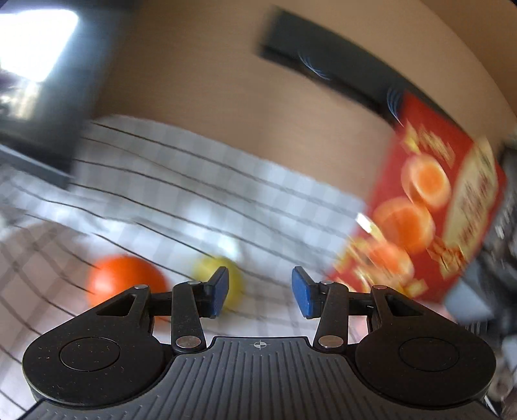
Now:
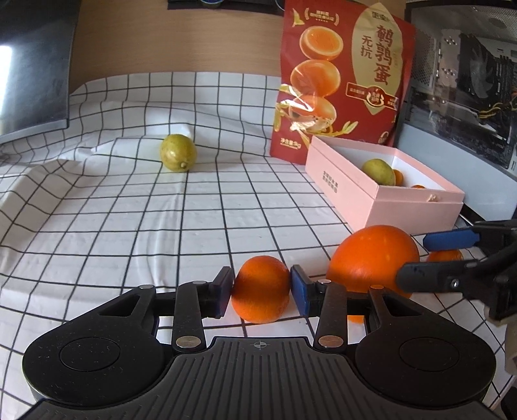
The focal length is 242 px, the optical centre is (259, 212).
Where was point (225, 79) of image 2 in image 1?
[294, 181]
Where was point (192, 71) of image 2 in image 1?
[257, 156]
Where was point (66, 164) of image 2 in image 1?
[57, 231]
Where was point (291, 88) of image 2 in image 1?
[371, 224]
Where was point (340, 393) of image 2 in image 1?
on the gripper
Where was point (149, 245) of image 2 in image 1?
out of view
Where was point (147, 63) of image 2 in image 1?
[201, 120]
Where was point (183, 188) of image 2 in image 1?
hidden
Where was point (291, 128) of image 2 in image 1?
[354, 271]
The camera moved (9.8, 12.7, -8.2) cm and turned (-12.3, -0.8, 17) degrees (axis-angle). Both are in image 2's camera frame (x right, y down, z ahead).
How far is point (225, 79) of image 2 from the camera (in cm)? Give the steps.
In image 1: (294, 181)
Lens distortion: too large to triangulate
Depth ~ 42.3 cm
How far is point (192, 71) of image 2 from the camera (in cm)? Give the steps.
In image 1: (257, 156)
Lens distortion: too large to triangulate
Depth ~ 40.4 cm
